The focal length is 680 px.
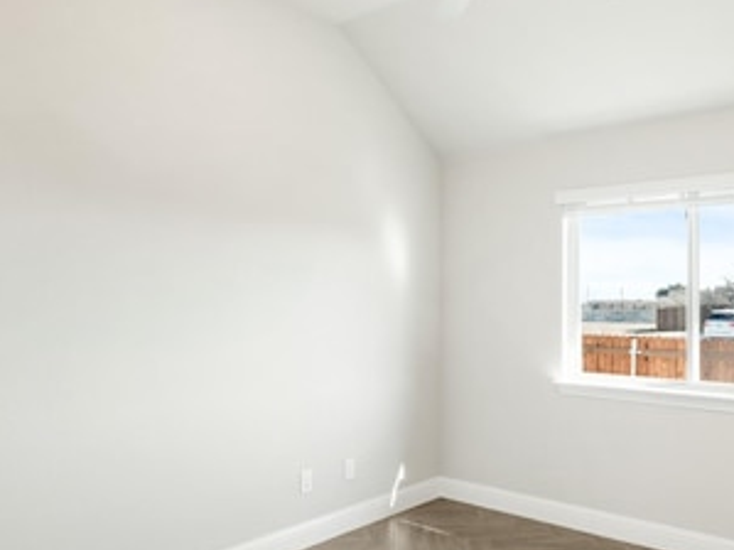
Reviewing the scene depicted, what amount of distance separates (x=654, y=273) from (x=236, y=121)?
8.05ft

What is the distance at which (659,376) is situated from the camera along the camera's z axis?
12.3 feet

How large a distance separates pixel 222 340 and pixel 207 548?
100 centimetres

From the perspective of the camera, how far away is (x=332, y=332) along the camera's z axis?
397 cm

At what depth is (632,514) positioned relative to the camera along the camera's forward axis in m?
3.64

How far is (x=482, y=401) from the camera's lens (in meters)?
4.43

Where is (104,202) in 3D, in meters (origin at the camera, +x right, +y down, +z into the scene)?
(-1.08, -0.30, 3.08)

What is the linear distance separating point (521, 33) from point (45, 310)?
2.56 m

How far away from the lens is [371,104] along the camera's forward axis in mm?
4249

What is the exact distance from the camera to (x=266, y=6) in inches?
144

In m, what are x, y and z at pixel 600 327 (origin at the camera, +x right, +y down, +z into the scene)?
(1.47, 0.33, 4.04)

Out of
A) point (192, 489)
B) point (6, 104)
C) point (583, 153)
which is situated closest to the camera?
point (6, 104)

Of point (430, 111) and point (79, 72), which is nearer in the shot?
point (79, 72)

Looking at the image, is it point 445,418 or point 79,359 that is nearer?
point 79,359

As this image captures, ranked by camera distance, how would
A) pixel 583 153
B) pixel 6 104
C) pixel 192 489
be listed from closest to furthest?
pixel 6 104, pixel 192 489, pixel 583 153

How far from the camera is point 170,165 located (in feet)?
10.8

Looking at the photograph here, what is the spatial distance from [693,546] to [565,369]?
48.3 inches

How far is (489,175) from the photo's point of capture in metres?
4.45

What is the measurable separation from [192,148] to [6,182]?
32.3 inches

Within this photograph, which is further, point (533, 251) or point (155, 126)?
point (533, 251)

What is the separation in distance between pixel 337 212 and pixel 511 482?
2.04 metres

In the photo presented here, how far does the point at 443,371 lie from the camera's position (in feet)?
15.3

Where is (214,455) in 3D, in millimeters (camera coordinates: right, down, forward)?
(-710, 883, 3423)
